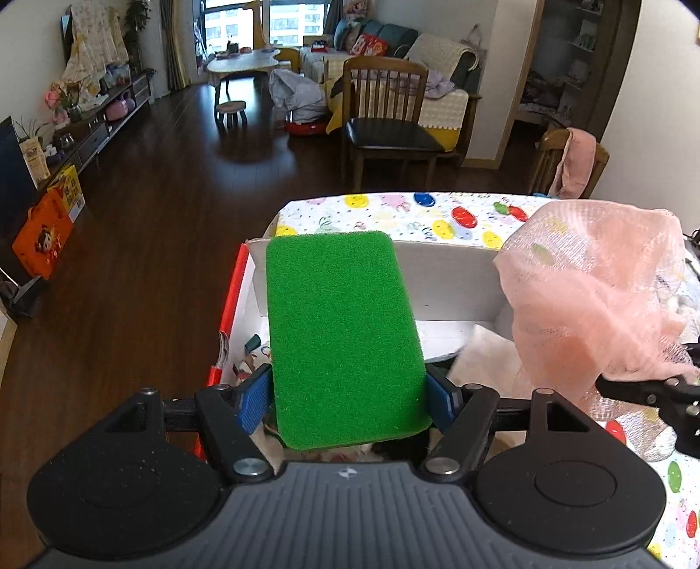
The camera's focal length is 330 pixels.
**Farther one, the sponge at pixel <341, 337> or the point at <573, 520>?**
The sponge at pixel <341, 337>

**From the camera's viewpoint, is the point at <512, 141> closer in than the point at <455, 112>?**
No

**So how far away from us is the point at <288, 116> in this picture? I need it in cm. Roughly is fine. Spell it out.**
Two hundred nineteen centimetres

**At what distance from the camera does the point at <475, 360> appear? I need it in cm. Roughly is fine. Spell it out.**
Twenty-three centimetres

